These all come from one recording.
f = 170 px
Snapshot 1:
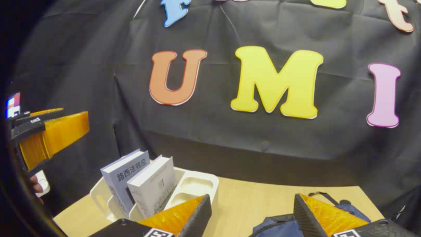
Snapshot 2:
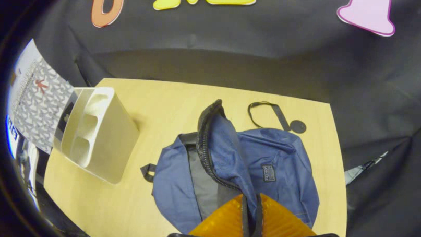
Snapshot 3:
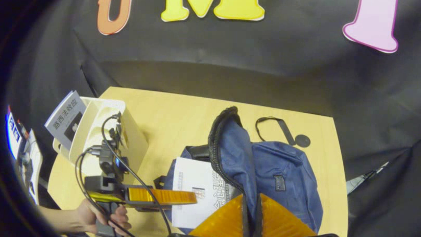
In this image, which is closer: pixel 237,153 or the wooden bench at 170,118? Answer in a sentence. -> It's pixel 237,153.
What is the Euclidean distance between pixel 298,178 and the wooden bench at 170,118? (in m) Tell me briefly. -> approx 0.506 m
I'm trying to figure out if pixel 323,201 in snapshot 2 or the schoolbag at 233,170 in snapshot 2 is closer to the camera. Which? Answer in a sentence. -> The schoolbag at 233,170 in snapshot 2 is closer to the camera.
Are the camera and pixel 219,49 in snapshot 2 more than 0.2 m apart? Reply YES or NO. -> YES
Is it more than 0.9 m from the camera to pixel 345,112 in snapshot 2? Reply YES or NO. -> NO
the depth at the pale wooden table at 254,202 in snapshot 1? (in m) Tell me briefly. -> Somewhere near 0.574 m.
